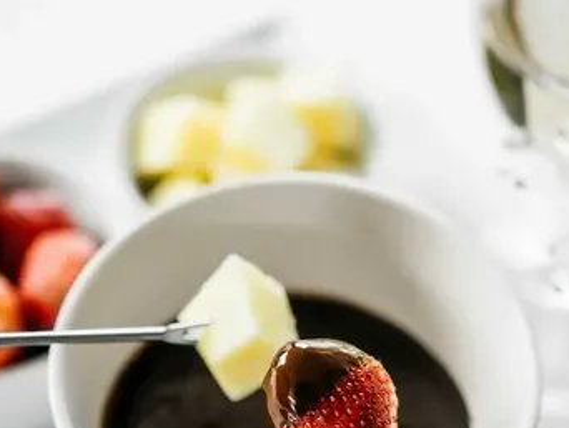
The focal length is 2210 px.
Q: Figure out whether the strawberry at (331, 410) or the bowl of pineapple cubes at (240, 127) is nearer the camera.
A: the strawberry
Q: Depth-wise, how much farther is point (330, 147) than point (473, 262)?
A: 14.4 centimetres
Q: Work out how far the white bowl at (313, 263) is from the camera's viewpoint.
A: 57.1 centimetres
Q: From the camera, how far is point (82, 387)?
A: 53.5 centimetres
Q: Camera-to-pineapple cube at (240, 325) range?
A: 52.2 centimetres
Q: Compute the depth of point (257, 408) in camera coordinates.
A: 54.7 centimetres
